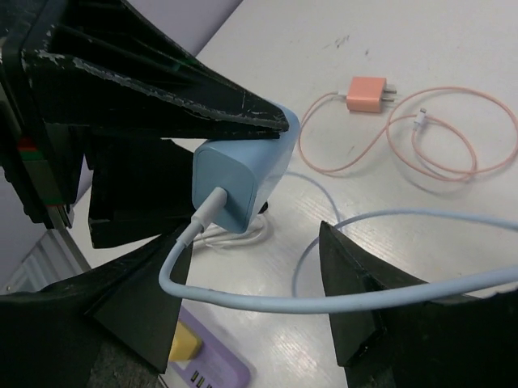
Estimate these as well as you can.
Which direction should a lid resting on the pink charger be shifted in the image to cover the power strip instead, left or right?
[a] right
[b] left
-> [b]
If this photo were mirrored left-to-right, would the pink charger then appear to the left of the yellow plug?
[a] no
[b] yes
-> [b]
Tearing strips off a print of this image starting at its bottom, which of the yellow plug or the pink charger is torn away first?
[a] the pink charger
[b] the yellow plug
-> [b]
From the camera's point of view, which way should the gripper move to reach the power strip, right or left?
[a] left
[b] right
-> [a]
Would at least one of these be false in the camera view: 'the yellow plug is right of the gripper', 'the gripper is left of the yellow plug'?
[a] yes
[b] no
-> [a]
